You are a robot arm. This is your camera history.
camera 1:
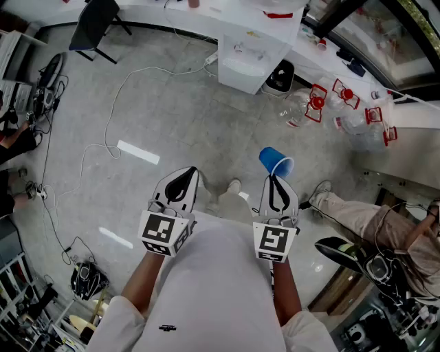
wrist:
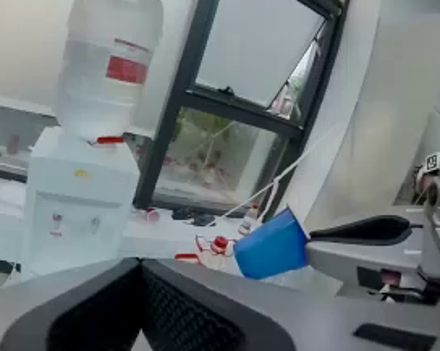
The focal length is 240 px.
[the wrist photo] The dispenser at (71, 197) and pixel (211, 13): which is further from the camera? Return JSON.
{"result": "pixel (211, 13)"}

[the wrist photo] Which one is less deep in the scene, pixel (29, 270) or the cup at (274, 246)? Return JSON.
{"result": "cup at (274, 246)"}

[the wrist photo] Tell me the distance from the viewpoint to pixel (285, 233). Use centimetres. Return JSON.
{"result_cm": 24.7}

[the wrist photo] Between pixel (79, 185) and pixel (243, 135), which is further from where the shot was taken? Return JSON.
{"result": "pixel (243, 135)"}

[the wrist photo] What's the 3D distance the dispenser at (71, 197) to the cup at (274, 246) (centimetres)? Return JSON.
{"result_cm": 56.7}

